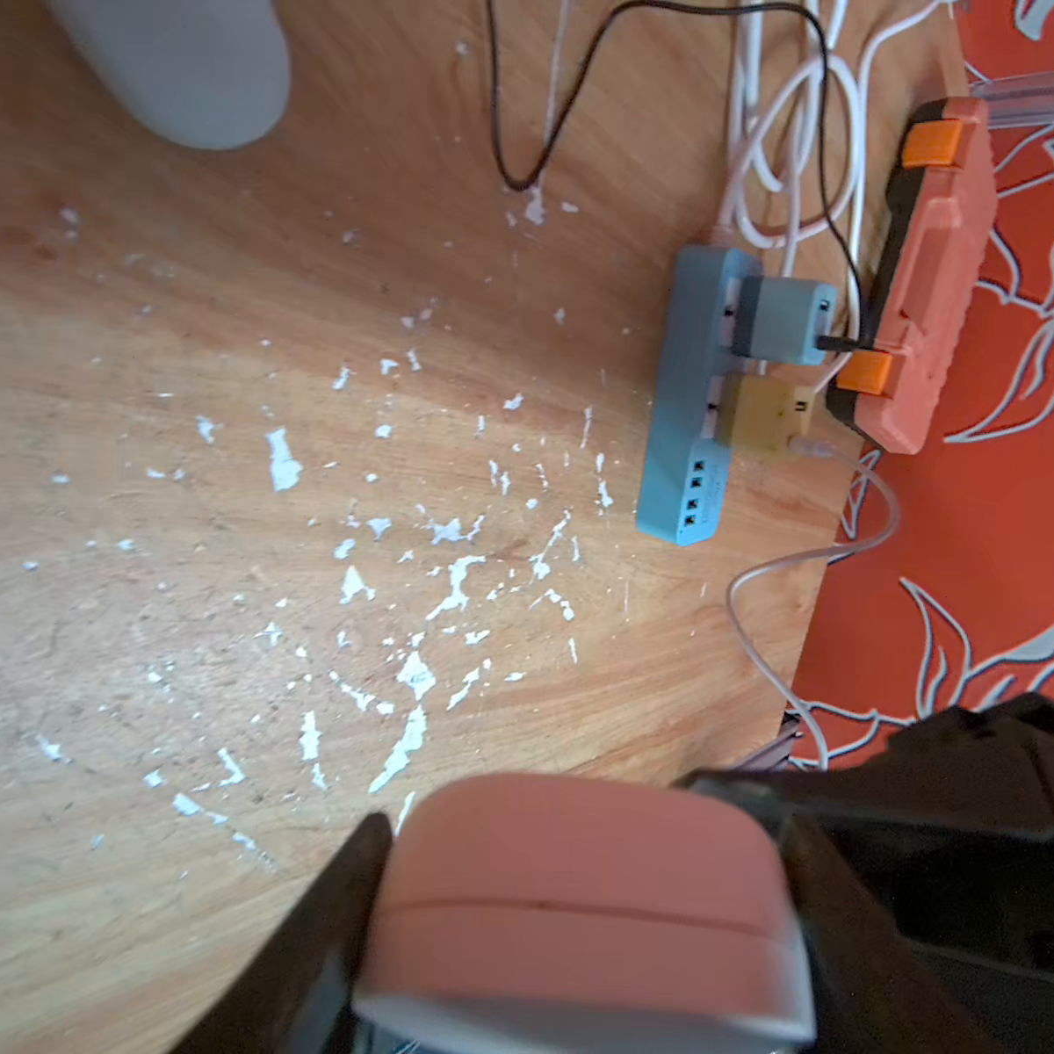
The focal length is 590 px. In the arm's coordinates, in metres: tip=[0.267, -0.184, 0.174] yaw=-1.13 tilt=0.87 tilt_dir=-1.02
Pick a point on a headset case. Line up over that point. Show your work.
Headset case: at (581, 904)
Going straight down, the gripper lands at: (214, 552)
Gap right in the image ≈ -0.018 m (as if seen from straight overhead; perspective puts the point's pixel right of the landing spot)
Gap up in the image ≈ 0.020 m (as if seen from straight overhead; perspective puts the point's pixel below the landing spot)
Image right, in the arm's axes = (cos(yaw), sin(yaw)) = (cos(-1.13), sin(-1.13)) = (0.427, -0.904)
Image up, in the arm's axes = (-sin(yaw), cos(yaw)) = (0.904, 0.427)
Move = gap right × image right + gap up × image up = -0.018 × (0.427, -0.904) + 0.020 × (0.904, 0.427) = (0.010, 0.025) m
New position = tip + move = (0.267, -0.184) + (0.010, 0.025) = (0.277, -0.159) m
Distance to move = √(0.010² + 0.025²) = 0.027 m
Lined up already (within 0.02 m)? 0.027 ≥ 0.02, so no
